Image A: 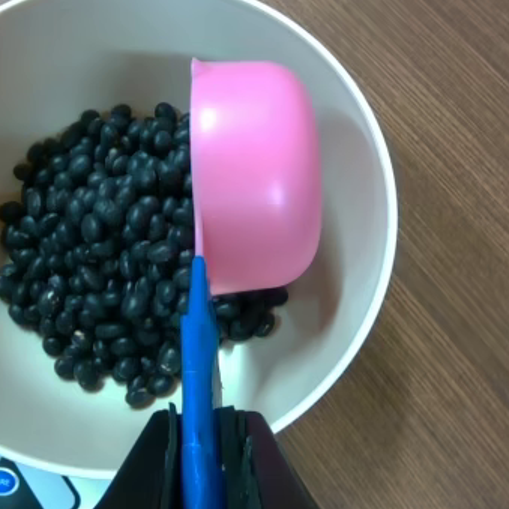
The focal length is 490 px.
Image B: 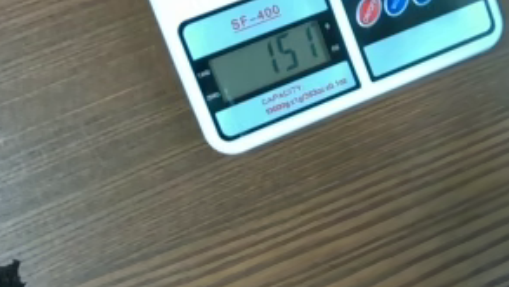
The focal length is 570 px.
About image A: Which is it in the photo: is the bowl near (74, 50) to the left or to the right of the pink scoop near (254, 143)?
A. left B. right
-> A
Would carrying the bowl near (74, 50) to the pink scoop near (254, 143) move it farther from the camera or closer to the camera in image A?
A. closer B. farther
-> A
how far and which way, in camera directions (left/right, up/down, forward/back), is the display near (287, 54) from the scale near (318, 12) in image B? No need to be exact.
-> 1 cm left, then 2 cm down, then 0 cm back.
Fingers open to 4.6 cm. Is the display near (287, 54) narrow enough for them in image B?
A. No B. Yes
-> B
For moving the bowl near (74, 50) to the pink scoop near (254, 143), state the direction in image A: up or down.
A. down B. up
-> A
